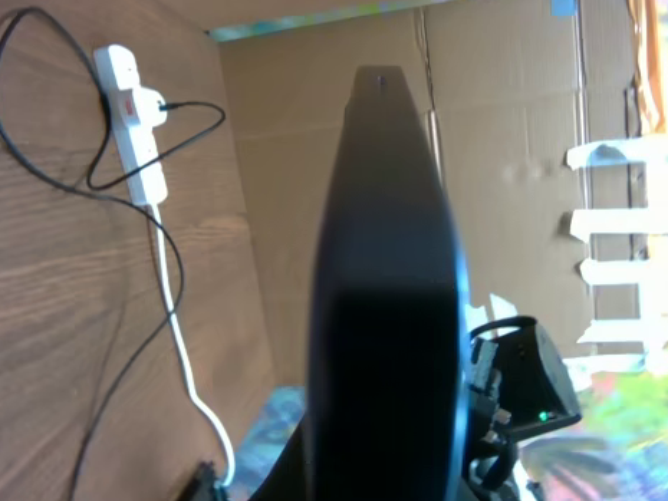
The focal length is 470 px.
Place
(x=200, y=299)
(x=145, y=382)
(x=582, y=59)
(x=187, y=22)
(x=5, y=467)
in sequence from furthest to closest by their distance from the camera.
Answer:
(x=582, y=59), (x=187, y=22), (x=200, y=299), (x=145, y=382), (x=5, y=467)

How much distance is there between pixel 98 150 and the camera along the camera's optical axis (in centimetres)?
58.3

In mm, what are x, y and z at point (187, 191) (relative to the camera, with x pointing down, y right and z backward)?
(-100, -249, -806)

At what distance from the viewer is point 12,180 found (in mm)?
455

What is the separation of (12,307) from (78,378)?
11.1 centimetres

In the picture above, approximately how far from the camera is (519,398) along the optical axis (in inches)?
10.37

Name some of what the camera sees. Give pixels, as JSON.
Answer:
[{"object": "phone", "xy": [379, 282]}]

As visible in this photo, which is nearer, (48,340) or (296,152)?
(48,340)

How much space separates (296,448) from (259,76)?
1.060 metres

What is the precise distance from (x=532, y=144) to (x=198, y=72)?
0.695 m

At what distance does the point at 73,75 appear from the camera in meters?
0.556

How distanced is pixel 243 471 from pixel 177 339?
2.047 feet

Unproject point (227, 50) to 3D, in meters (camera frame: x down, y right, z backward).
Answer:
(-0.438, -0.232, -1.032)

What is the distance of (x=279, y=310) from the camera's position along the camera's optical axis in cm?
111.9

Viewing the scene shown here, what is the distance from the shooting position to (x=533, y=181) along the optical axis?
990mm

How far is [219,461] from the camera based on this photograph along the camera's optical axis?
79.6 centimetres

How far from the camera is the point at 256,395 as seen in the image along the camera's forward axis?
1.000 m

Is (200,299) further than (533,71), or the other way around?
(533,71)
